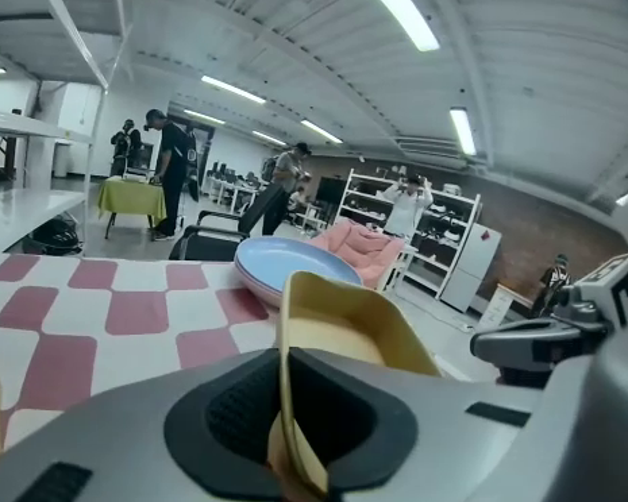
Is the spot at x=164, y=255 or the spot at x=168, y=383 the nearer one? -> The spot at x=168, y=383
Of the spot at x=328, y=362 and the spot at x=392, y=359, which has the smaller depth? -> The spot at x=328, y=362
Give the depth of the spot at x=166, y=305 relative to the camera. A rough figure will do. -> About 213 millimetres
